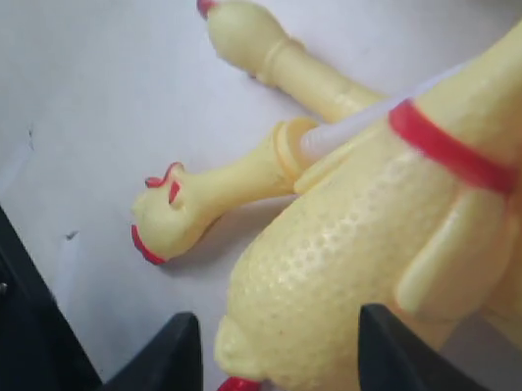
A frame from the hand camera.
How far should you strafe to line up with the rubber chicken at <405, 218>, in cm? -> right by 4.2 centimeters
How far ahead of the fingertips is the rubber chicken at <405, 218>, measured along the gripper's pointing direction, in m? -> about 0.047 meters
